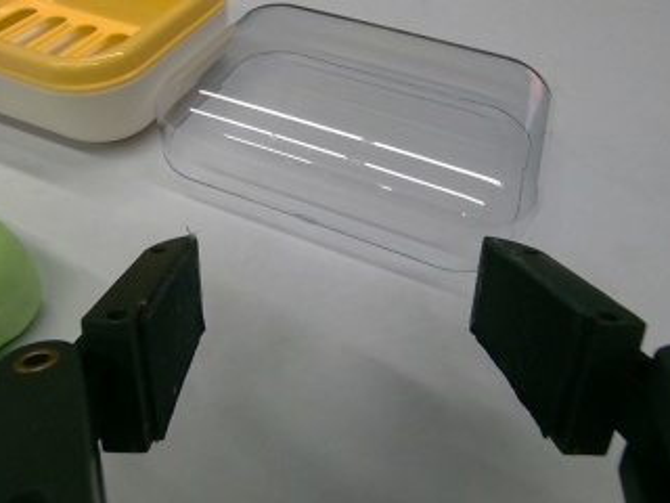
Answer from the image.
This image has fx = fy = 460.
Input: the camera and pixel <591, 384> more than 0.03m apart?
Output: yes
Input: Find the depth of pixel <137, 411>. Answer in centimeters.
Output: 6.5cm
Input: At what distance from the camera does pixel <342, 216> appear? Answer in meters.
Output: 0.154m
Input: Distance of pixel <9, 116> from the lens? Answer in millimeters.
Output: 157mm
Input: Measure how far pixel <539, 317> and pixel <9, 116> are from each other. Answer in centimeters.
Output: 18.3cm
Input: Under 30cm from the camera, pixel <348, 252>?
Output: yes
